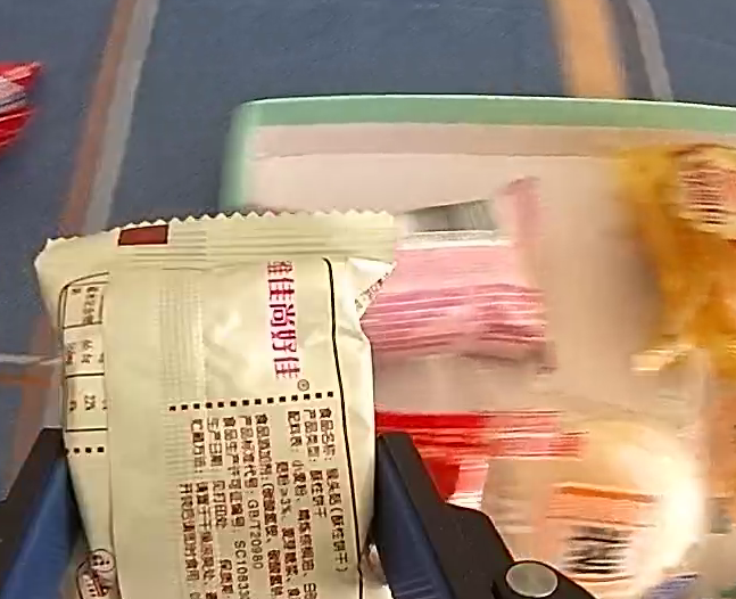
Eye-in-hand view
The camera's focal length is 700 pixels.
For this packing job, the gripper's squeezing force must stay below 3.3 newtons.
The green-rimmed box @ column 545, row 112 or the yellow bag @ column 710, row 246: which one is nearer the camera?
It looks like the yellow bag is nearer.
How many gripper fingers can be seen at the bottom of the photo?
Two
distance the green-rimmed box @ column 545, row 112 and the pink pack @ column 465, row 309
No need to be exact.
It comes to 9 centimeters.
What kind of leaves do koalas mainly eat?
Eucalyptus leaves
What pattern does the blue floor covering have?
It has orange-brown and grey stripes running across it.
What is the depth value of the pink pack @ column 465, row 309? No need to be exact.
I'd estimate 21 centimeters.
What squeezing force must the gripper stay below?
The gripper must stay below 3.3 newtons.
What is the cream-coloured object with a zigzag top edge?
It is a sealed food packet with Chinese writing on it.
